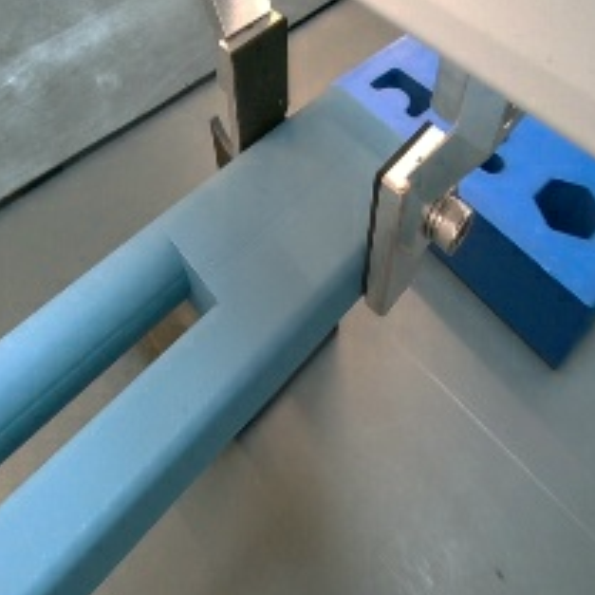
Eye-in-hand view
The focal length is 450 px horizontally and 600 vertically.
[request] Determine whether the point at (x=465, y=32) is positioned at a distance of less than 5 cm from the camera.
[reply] no
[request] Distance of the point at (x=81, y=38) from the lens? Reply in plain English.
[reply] Around 41.7 cm.
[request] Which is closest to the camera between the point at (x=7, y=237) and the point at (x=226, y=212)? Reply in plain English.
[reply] I'd say the point at (x=226, y=212).
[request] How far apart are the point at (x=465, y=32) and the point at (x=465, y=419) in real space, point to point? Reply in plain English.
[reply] Around 23.0 cm.
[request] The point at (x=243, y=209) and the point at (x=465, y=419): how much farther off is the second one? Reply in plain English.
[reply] The point at (x=465, y=419) sits 13.9 cm further back.
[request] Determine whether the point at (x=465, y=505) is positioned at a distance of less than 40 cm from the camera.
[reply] yes
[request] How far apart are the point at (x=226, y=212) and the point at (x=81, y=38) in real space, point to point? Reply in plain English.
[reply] Around 37.6 cm.
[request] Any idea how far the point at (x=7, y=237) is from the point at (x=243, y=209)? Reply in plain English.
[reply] Close to 33.2 cm.
